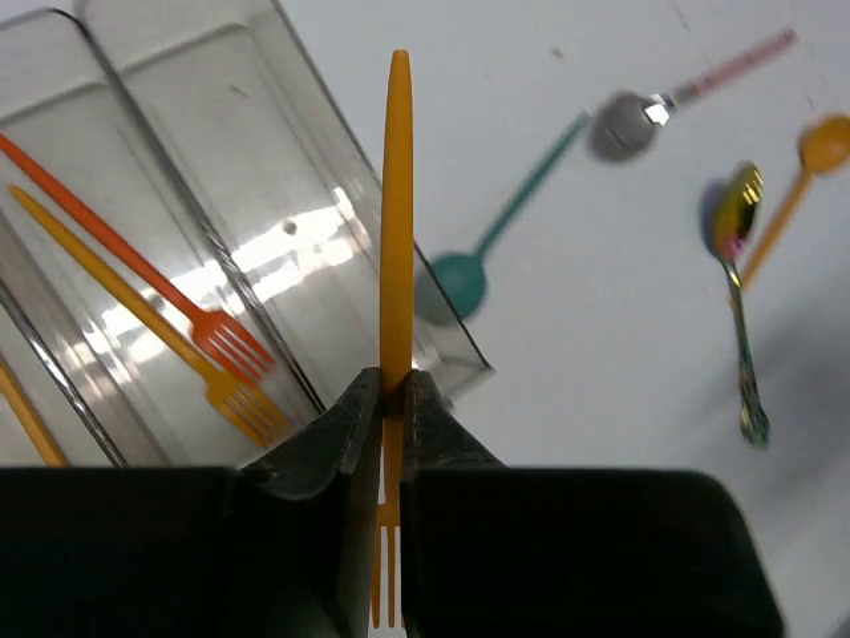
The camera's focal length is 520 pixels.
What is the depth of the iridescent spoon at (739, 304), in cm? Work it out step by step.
Actual span ~ 18.8 cm
Edges: (735, 175), (744, 436)
Span in pixels = sqrt((744 - 735)**2 + (436 - 175)**2) = 261 px
Distance from the camera = focal length * actual span / span in pixels = 520 * 18.8 / 261 = 37.5 cm
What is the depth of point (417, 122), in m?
0.31
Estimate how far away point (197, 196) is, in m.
0.28
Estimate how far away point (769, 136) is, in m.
0.39
